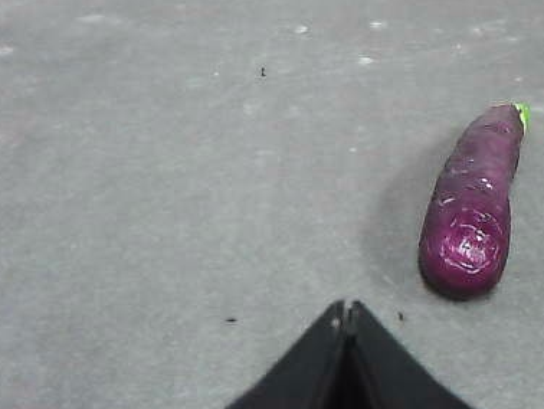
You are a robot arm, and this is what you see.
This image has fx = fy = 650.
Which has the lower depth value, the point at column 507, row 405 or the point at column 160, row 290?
point at column 507, row 405
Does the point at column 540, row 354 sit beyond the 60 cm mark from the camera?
no
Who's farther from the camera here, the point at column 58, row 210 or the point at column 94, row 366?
point at column 58, row 210
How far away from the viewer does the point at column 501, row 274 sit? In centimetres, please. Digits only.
27.0
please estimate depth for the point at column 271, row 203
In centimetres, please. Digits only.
35.0
